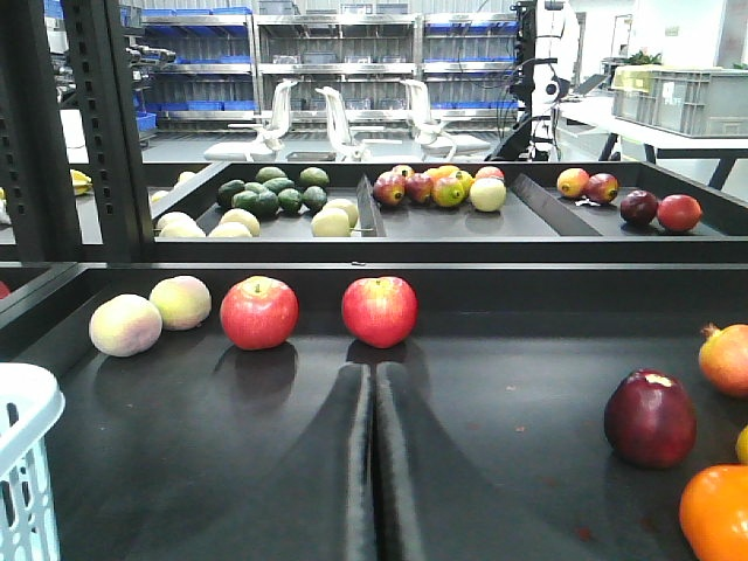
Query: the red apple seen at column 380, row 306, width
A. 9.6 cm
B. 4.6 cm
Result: A. 9.6 cm
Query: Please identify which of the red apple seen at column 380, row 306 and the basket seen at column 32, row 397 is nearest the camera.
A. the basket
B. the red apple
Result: A. the basket
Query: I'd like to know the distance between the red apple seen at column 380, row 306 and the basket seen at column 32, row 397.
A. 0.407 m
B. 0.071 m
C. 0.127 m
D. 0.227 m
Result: A. 0.407 m
